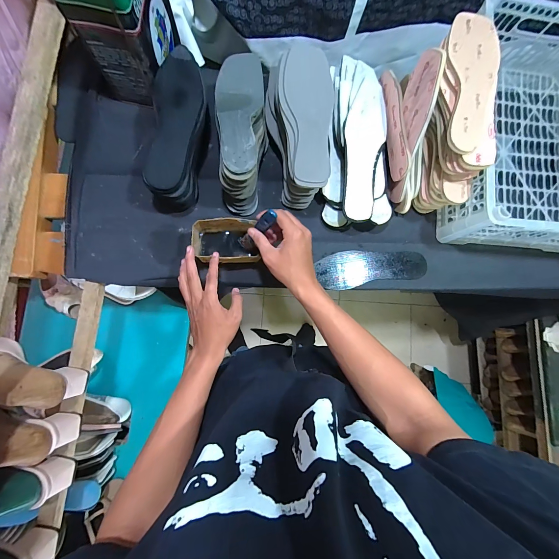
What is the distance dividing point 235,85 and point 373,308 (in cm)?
119.6

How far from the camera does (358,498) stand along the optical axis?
0.213 m

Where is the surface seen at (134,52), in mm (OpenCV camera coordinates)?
(-235, -366, 442)

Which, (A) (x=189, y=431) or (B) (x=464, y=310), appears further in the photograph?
(B) (x=464, y=310)

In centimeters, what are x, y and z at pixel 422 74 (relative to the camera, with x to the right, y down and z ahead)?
(24.2, -34.6, 46.2)

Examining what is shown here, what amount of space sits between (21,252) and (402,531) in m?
0.681

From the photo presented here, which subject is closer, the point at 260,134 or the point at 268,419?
the point at 268,419

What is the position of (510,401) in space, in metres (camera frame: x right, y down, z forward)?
(0.868, 0.459, 1.031)

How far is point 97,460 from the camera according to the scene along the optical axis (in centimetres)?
66.3

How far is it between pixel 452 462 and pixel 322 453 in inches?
5.44

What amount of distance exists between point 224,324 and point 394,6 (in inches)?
31.48

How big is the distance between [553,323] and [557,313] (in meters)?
0.043

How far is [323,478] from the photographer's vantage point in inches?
8.29

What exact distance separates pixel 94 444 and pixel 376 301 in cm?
125.0

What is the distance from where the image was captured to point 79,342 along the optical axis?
531 millimetres

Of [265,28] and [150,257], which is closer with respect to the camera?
[150,257]

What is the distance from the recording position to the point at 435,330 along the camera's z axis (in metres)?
1.431

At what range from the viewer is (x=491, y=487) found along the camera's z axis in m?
0.230

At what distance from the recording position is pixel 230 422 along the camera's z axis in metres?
0.313

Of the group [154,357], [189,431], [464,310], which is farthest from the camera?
[464,310]

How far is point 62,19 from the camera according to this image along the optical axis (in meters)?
0.393

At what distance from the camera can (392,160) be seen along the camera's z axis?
0.543m

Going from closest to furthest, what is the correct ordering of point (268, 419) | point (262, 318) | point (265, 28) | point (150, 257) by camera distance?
point (268, 419), point (150, 257), point (265, 28), point (262, 318)
